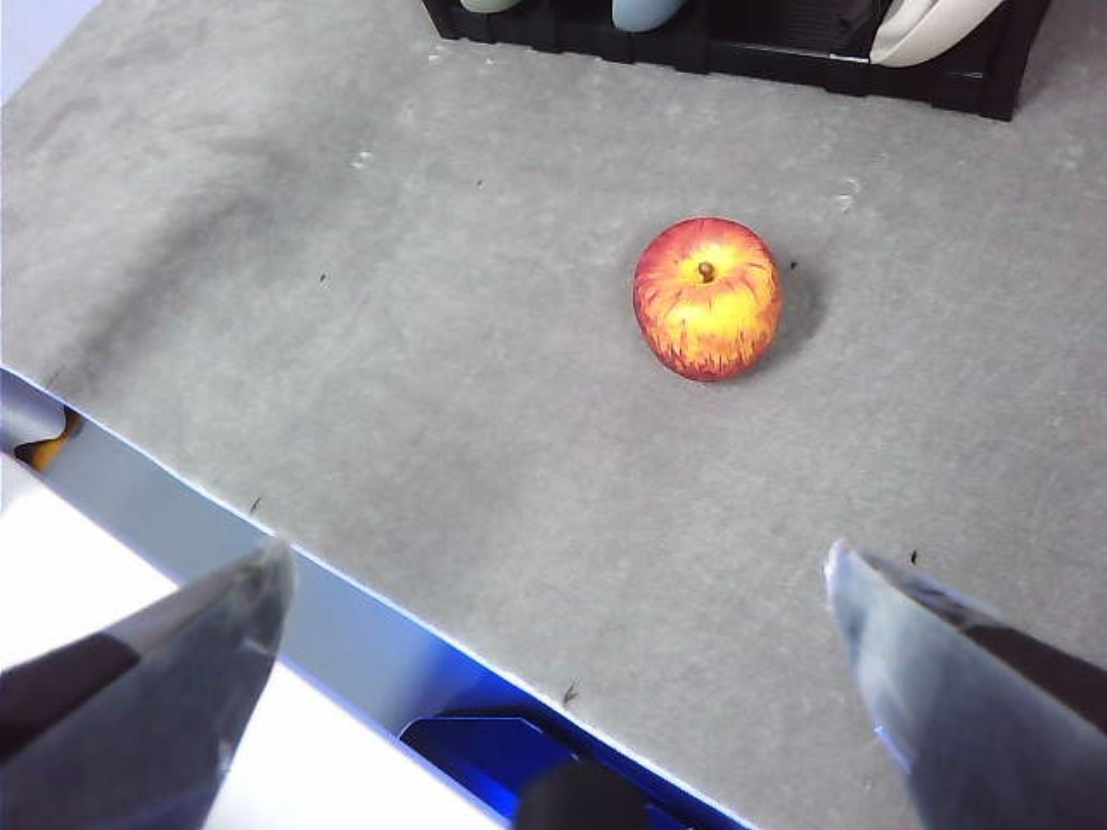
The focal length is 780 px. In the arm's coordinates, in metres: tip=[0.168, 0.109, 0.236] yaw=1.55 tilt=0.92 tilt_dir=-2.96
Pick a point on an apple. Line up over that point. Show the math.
Apple: pixel (704, 277)
Where the gripper would land: (702, 743)
Error right in the picture ~ 0.023 m
Error up in the picture ~ 0.192 m
Picture right, in the arm's axes = (cos(yaw), sin(yaw)) = (cos(1.55), sin(1.55)) = (0.021, 1.000)
Picture up, in the arm's axes = (-sin(yaw), cos(yaw)) = (-1.000, 0.021)
Move = error right * picture right + error up * picture up = 0.023 * (0.021, 1.000) + 0.192 * (-1.000, 0.021) = (-0.192, 0.027) m
Goal = tip + move = (0.168, 0.109) + (-0.192, 0.027) = (-0.024, 0.136) m
Distance to move = sqrt((-0.192)**2 + 0.027**2) = 0.194 m
Lined up to begin with (within 0.02 m)? 0.194 >= 0.02, so no
